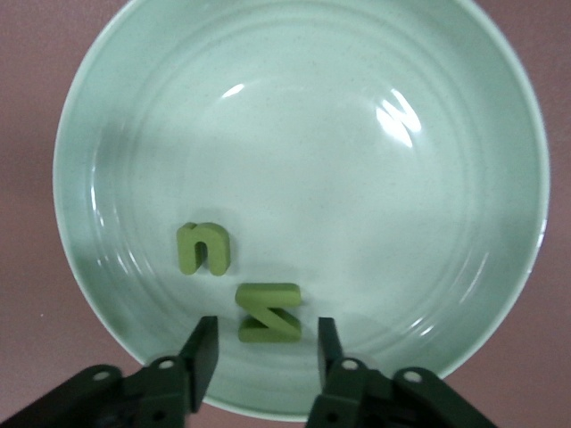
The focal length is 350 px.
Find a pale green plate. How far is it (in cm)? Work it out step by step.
Location: (500, 117)
Edge pixels: (56, 213), (547, 213)
Size in pixels = 547 - 56 = 491 px
Real size ≈ 19.6 cm
Depth = focal length * real size / size in pixels = 350 * 19.6 / 491 = 14.0 cm
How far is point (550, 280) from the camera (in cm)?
16.7
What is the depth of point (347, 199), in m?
0.160
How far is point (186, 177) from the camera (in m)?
0.161
